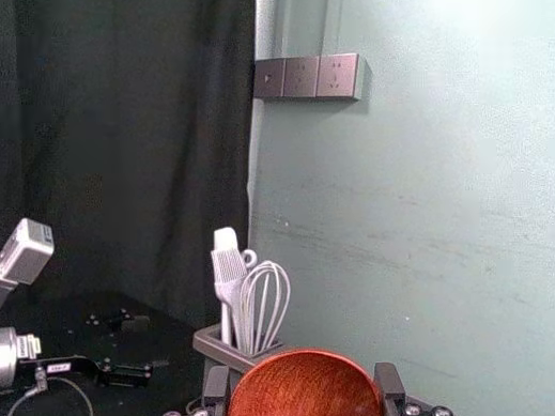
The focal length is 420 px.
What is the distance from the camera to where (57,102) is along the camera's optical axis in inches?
30.87

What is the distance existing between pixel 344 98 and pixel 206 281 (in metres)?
0.543

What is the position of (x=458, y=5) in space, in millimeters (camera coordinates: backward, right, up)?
(-772, 326, 364)

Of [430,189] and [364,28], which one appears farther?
[364,28]

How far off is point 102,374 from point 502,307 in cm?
67.1

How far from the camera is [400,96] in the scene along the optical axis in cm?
84.1

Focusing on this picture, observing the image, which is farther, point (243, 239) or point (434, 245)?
point (243, 239)

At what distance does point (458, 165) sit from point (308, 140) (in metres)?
0.330

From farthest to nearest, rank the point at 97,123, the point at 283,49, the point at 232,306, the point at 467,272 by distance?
the point at 283,49, the point at 97,123, the point at 467,272, the point at 232,306

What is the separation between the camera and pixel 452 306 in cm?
80.0

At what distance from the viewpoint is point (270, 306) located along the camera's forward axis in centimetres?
105.3

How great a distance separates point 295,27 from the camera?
96.6 cm

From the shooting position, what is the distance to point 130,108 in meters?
0.873

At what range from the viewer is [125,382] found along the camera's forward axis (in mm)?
437

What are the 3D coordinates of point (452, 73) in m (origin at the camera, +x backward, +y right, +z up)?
(-0.783, 0.322, 0.247)

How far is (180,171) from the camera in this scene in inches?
38.09

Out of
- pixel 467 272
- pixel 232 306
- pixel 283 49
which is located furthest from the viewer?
pixel 283 49

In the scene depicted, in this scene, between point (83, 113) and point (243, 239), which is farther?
point (243, 239)

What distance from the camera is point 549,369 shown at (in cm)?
71.1

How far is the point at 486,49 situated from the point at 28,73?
0.804 m

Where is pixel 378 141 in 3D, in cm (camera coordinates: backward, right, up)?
(-87.2, 20.6, 13.6)

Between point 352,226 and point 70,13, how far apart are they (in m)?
0.683

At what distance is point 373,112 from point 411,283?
1.171 ft
